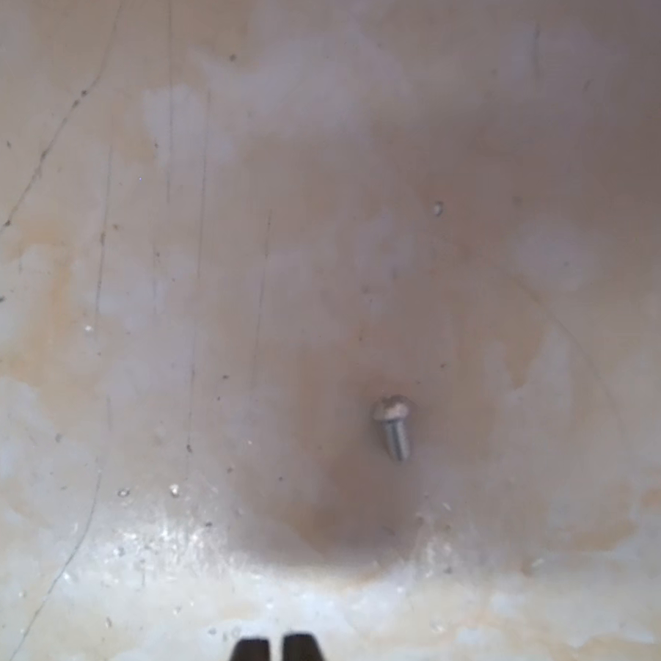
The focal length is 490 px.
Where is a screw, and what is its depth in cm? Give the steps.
Pixel: (389, 412)
Edges: (390, 454), (392, 396)
Apparent size = sqrt((392 - 390)**2 + (454 - 396)**2) = 58 px
True size ~ 1.3 cm
Distance from the camera = focal length * true size / apparent size = 490 * 1.3 / 58 = 11.0 cm
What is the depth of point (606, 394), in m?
0.111
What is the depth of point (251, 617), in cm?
13.0
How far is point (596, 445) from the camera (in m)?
0.113
